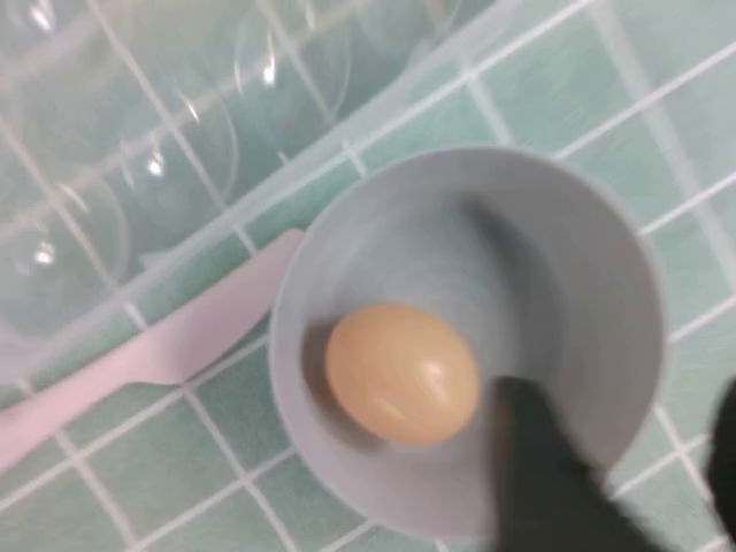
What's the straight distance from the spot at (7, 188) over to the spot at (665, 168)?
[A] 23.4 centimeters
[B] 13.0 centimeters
A
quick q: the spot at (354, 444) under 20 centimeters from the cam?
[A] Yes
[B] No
B
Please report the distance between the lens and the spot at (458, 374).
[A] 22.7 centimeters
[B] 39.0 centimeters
A
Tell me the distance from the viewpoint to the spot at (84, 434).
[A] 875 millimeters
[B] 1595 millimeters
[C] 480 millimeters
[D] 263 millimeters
D
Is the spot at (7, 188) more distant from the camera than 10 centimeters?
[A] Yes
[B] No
A
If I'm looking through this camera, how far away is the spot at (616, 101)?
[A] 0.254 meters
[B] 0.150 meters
A
